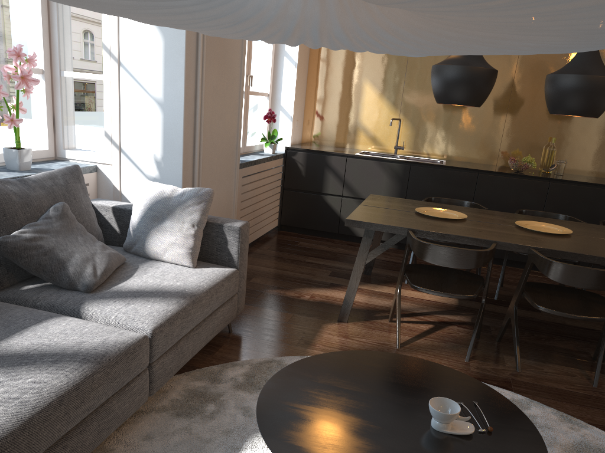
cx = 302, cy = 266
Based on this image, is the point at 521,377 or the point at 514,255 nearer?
the point at 521,377

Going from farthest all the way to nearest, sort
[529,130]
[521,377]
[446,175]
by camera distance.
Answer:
[529,130] > [446,175] > [521,377]

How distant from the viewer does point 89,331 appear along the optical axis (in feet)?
6.58

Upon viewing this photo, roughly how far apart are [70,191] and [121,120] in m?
0.79

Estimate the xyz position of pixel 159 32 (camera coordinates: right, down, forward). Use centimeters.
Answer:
(-86, -140, 314)

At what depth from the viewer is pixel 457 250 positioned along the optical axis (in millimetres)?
2808

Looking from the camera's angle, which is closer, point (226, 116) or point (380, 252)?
point (380, 252)

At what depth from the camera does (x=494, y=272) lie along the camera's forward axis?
4820 mm

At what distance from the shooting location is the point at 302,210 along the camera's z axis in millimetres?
5443

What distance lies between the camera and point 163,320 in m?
2.22

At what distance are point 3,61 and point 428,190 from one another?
55085 mm

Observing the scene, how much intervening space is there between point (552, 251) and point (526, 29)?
8.65 ft

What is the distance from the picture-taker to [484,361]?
3037mm

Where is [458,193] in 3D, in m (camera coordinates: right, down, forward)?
(1.49, -0.69, 4.99)

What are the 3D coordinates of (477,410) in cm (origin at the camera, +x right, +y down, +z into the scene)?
(55, 45, 164)

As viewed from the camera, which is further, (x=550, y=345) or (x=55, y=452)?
(x=550, y=345)

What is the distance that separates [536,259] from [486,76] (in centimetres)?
117

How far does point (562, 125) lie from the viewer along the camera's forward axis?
522 centimetres

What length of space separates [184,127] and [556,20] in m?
2.99

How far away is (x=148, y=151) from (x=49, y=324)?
166 cm

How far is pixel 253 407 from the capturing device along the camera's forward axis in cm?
235

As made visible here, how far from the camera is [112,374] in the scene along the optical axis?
1.86m

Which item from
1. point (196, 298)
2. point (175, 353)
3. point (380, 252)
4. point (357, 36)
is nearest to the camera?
point (357, 36)
